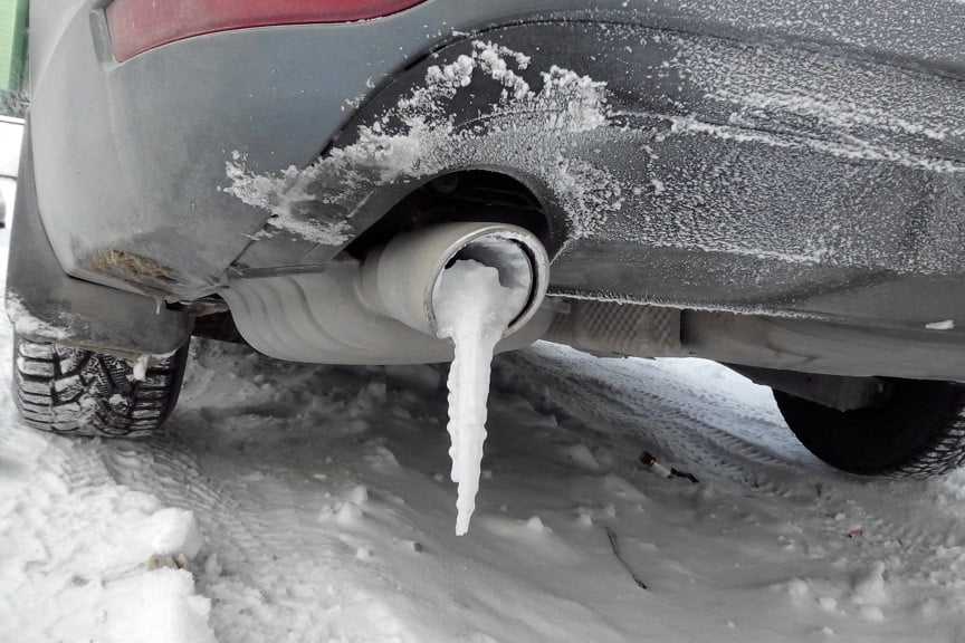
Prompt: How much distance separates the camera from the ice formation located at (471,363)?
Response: Roughly 807 mm from the viewpoint.

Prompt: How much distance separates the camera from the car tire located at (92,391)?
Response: Roughly 1179 mm from the viewpoint.

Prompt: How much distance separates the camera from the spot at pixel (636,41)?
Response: Roughly 716 mm from the viewpoint.

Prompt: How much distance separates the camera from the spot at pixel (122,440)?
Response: Roughly 1281 mm from the viewpoint.

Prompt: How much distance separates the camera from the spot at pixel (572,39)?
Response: Roughly 707 mm from the viewpoint.

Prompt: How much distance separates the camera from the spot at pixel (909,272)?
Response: Roughly 892 mm from the viewpoint.

